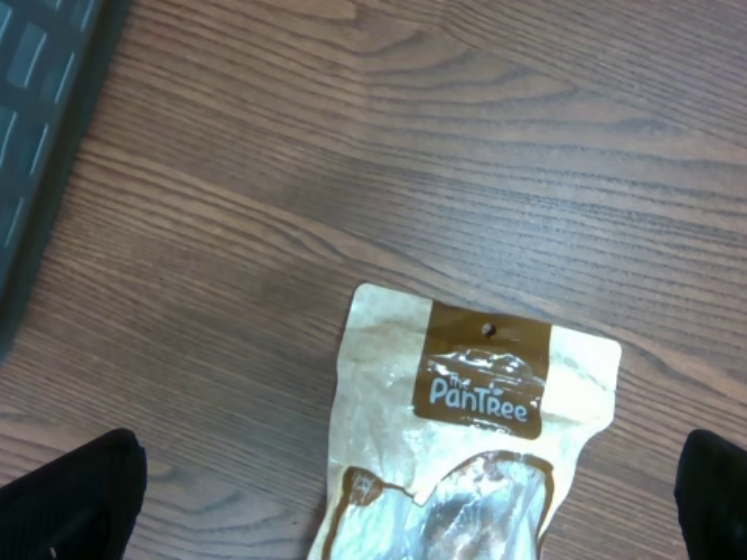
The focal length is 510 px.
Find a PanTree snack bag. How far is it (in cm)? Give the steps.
Location: (475, 391)
Edge pixels: (332, 420), (576, 457)
Size in the image = sqrt((576 - 332)^2 + (457 - 420)^2) = 247 px
True size: about 13.8 cm
Distance from the camera = focal length * true size / size in the image = 510 * 13.8 / 247 = 28.5 cm
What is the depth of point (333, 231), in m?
0.287
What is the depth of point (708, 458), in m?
0.085
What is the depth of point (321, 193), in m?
0.287
